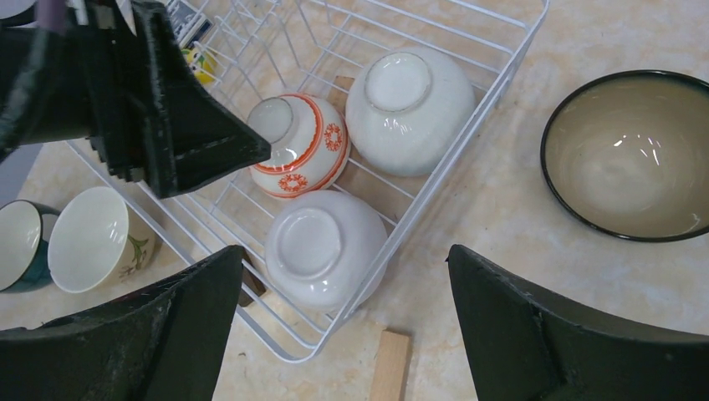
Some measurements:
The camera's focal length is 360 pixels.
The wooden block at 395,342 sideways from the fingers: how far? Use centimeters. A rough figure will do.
4 right
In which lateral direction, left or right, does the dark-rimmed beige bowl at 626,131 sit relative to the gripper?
right
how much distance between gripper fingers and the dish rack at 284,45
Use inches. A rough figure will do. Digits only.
15
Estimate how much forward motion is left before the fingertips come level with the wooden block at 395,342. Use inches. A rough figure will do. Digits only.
1
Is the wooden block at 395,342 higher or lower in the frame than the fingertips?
lower
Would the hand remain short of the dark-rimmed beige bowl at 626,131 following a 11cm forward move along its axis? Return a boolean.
true
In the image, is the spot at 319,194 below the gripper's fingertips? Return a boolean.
false
